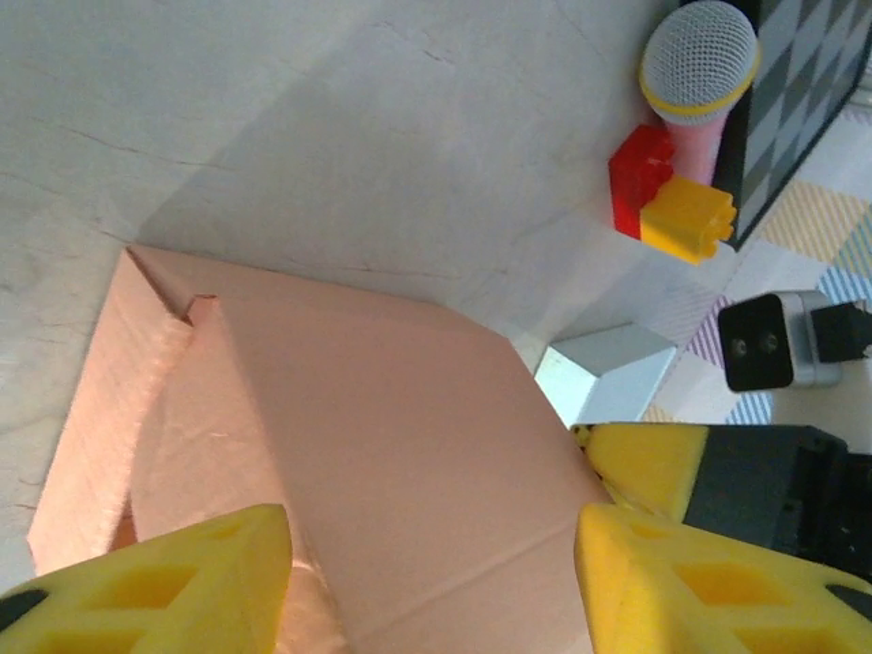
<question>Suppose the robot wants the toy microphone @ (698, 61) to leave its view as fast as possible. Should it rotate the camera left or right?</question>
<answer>left</answer>
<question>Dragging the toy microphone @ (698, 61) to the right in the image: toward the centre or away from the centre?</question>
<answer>away from the centre</answer>
